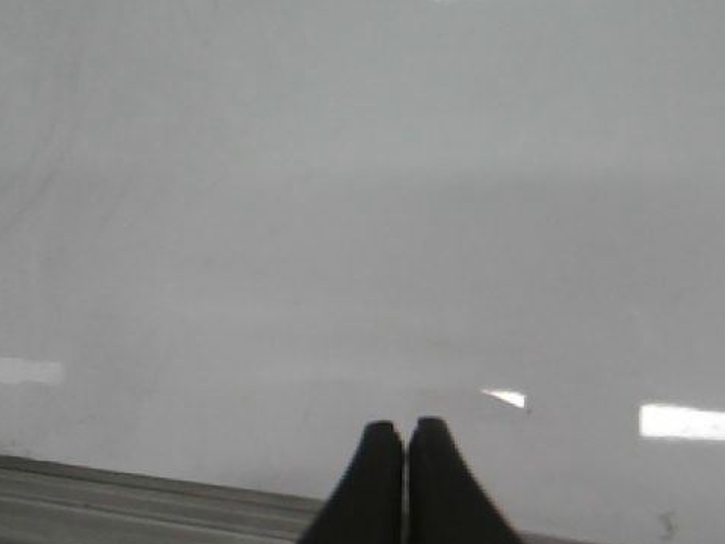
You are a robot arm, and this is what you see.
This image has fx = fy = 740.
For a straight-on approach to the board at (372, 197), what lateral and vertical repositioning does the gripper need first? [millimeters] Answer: 8 mm to the left and 28 mm up to line up with the board at (372, 197).
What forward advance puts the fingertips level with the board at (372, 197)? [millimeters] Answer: The board at (372, 197): 63 mm.
